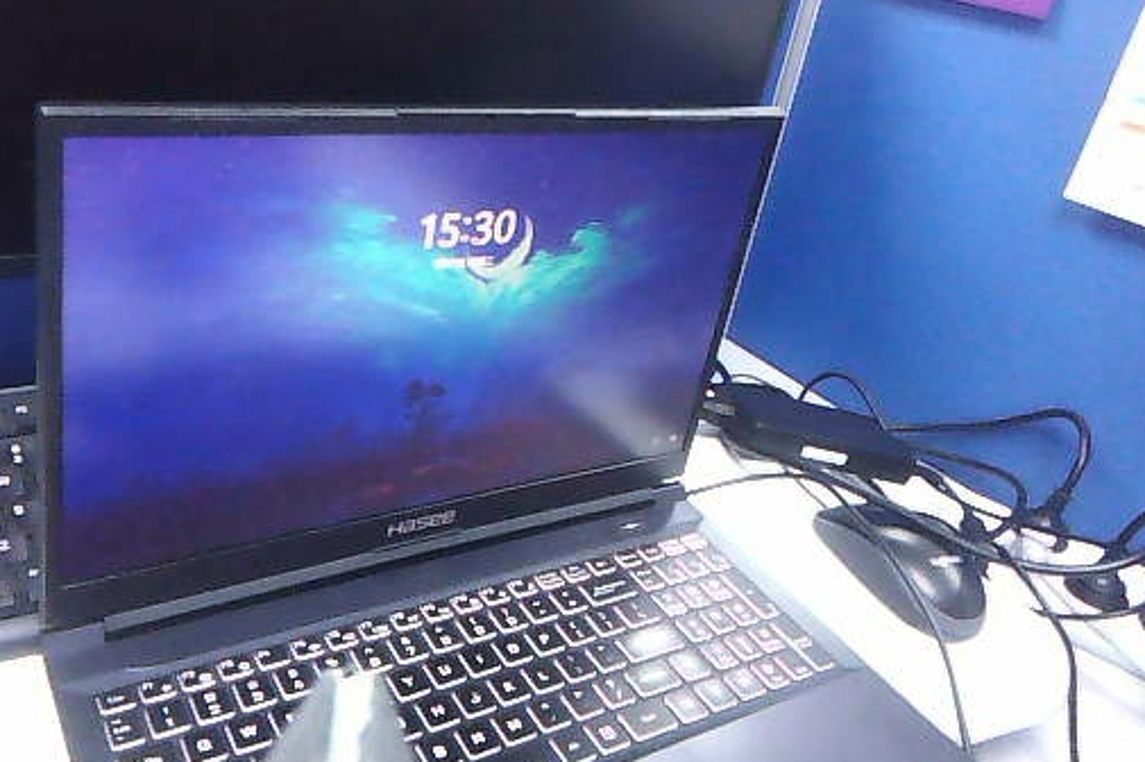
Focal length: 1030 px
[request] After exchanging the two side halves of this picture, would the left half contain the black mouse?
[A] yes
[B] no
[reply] [A]
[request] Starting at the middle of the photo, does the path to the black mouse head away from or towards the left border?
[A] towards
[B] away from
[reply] [B]
